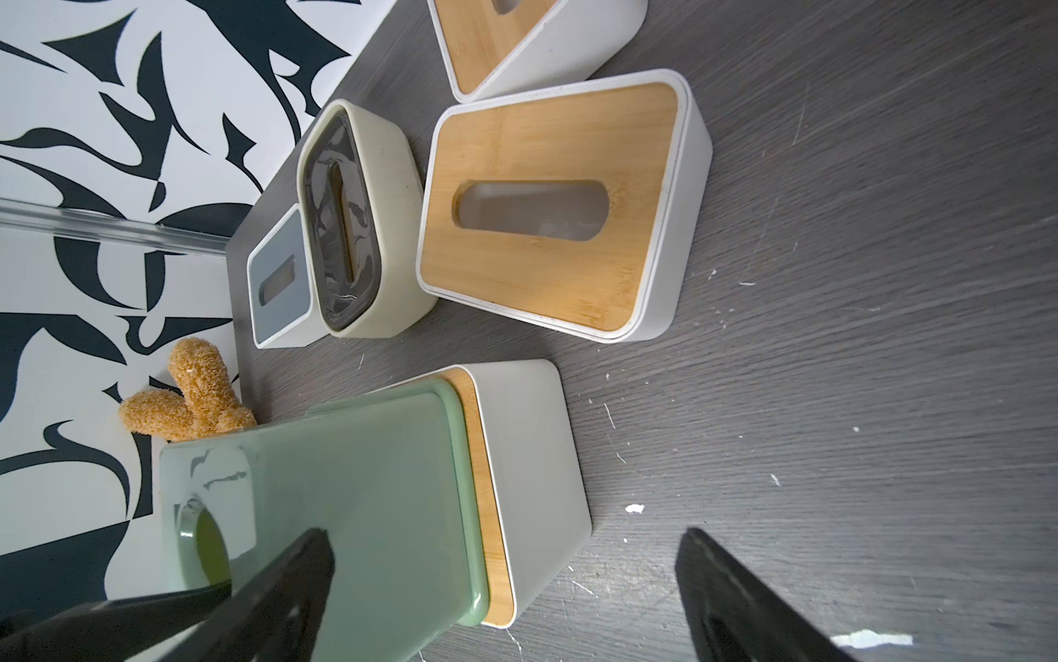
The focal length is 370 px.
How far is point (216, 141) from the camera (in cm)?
55.6
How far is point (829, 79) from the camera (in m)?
0.181
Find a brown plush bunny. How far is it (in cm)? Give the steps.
Position in the image: (200, 415)
Endpoints: (129, 430), (227, 377)
Apparent size = sqrt((227 - 129)^2 + (430 - 377)^2) = 111 px
Physical size: about 17.6 cm
Distance from the camera = focal length * physical size / apparent size = 370 * 17.6 / 111 = 58.7 cm
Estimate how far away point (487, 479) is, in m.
0.194
